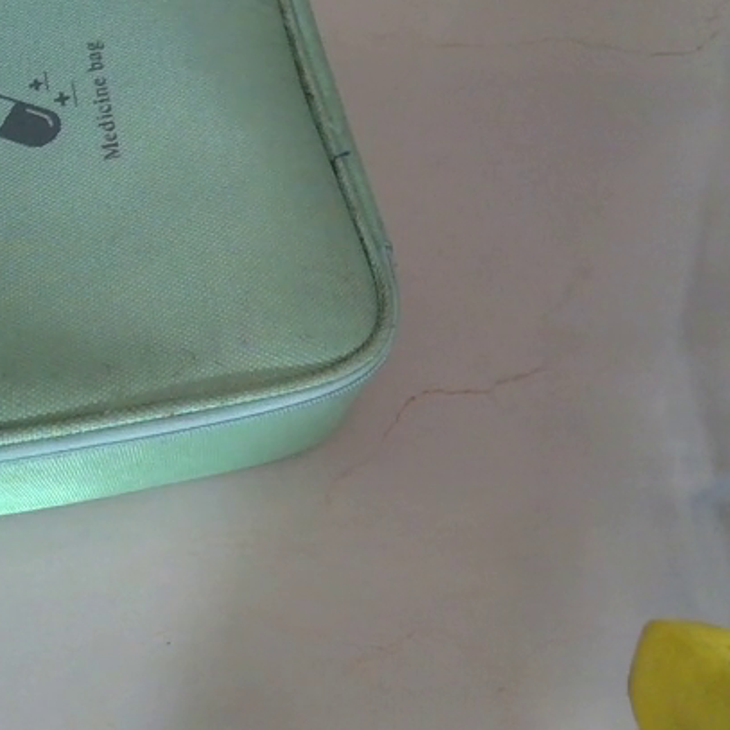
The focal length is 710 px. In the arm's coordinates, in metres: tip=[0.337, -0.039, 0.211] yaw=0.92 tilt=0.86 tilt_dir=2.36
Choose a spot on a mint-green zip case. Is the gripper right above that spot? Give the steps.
Mint-green zip case: at (42, 246)
Where the gripper would land: (200, 686)
Offset right in the picture ≈ -0.060 m
Offset up in the picture ≈ 0.132 m
Picture right, in the arm's axes = (cos(yaw), sin(yaw)) = (cos(0.92), sin(0.92)) = (0.606, 0.796)
Picture up, in the arm's axes = (-sin(yaw), cos(yaw)) = (-0.796, 0.606)
Move = offset right × picture right + offset up × picture up = -0.060 × (0.606, 0.796) + 0.132 × (-0.796, 0.606) = (-0.141, 0.032) m
New position = tip + move = (0.337, -0.039) + (-0.141, 0.032) = (0.196, -0.007) m
Distance to move = √((-0.141)² + 0.032²) = 0.145 m
Lined up (within 0.02 m)? 0.145 ≥ 0.02, so no
